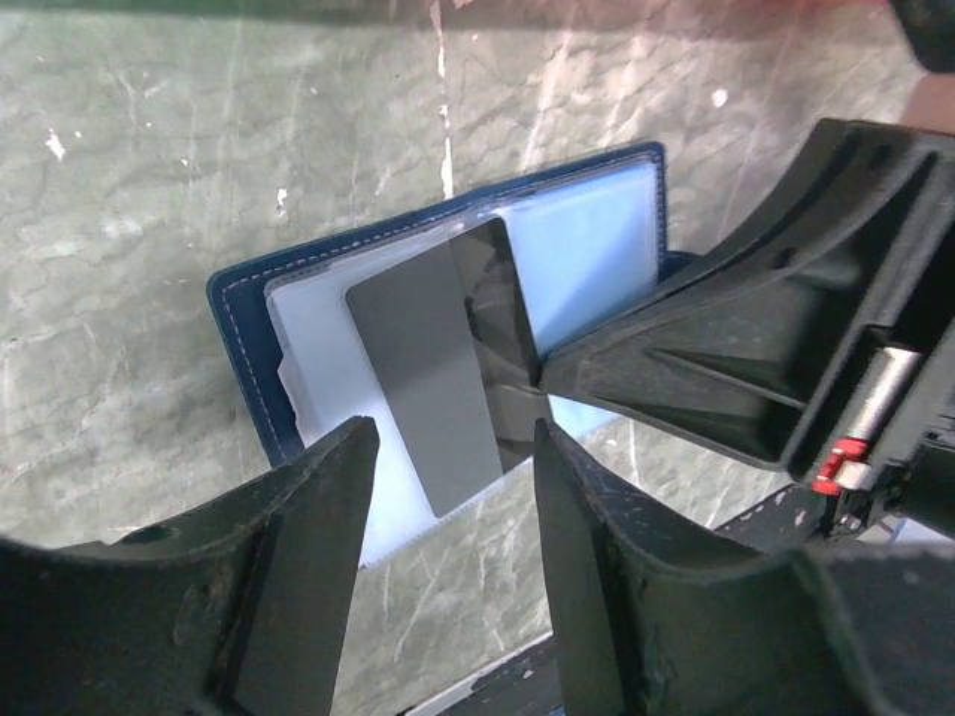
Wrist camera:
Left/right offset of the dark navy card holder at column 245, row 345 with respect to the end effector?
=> left: 6.2 centimeters
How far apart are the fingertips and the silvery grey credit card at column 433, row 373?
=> 3.6 centimeters
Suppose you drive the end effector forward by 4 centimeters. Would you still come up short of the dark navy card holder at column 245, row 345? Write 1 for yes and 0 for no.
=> 0
